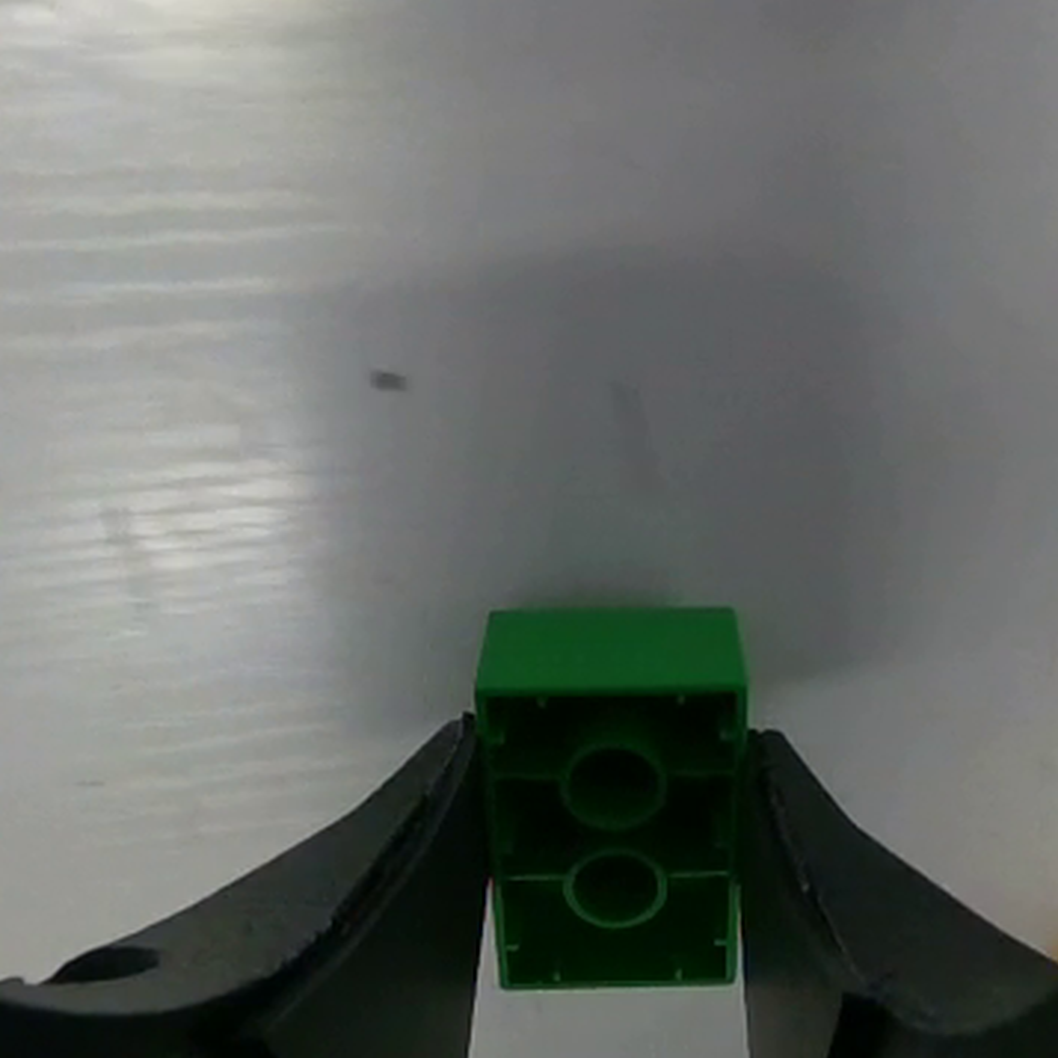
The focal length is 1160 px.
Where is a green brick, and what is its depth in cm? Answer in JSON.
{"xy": [611, 712], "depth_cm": 13.8}
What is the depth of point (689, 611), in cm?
14.8
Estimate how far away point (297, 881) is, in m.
0.092
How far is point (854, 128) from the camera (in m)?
0.130
